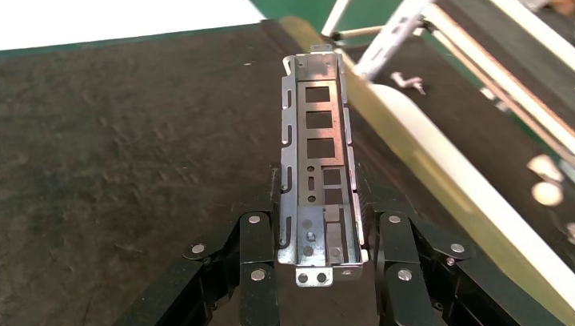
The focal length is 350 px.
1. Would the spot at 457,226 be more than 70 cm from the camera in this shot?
no
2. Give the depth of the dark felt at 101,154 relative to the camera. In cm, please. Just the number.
22.4
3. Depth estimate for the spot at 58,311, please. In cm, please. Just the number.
16.5
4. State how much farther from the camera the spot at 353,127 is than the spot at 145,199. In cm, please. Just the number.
12.1
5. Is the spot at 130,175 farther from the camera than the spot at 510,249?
no
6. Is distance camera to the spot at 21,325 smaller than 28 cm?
yes
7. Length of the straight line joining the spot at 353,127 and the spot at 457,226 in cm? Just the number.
13.3
